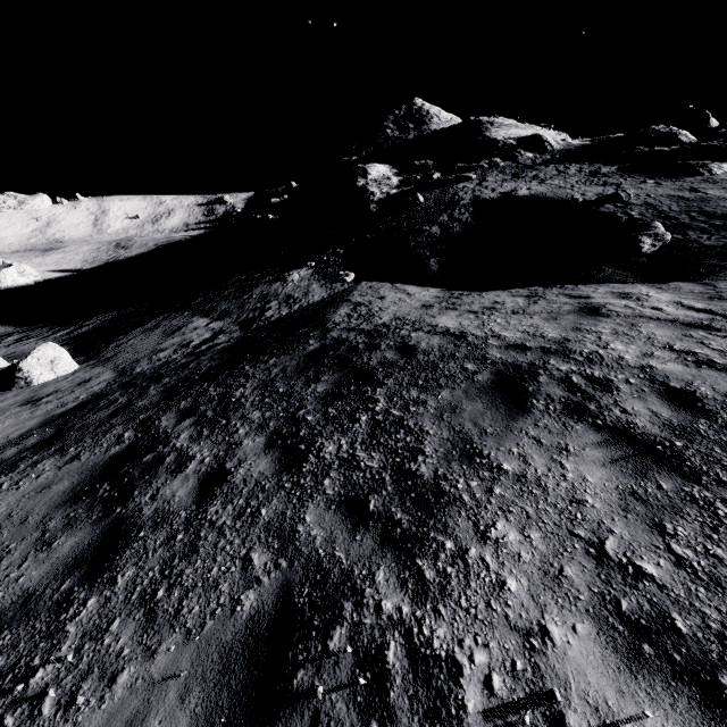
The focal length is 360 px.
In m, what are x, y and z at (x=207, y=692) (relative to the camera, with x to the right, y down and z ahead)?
(-1.07, 2.26, 2.50)

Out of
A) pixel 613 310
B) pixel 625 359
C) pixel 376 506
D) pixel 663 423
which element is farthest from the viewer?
pixel 613 310

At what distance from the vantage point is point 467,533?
3.21 m

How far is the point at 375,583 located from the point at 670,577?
7.29 ft

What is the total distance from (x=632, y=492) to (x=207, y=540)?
4.16m

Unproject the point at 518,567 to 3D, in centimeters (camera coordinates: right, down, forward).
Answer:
(124, 163, 291)

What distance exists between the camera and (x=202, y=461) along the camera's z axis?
5.00 metres

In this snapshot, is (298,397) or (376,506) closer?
(376,506)

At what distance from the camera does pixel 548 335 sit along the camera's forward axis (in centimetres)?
660

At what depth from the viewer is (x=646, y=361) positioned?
203 inches

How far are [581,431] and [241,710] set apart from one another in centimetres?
402

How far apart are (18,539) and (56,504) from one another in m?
0.52

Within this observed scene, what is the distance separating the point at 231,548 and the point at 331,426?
2.03 m

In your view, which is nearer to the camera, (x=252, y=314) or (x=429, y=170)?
(x=252, y=314)

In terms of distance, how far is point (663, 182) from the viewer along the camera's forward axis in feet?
58.0

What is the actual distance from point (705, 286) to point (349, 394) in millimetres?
8783

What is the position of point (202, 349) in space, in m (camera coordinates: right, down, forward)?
(-5.00, -0.44, 11.30)

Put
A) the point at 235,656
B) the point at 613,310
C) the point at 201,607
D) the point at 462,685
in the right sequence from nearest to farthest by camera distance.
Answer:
the point at 462,685, the point at 235,656, the point at 201,607, the point at 613,310

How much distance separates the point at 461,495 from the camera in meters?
3.58

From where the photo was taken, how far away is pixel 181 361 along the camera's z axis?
10.3 metres

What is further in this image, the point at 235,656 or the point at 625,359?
the point at 625,359

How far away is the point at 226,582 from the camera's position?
324cm

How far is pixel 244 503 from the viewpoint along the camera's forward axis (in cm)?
409
